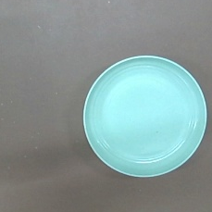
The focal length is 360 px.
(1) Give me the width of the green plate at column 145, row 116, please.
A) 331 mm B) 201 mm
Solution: B)
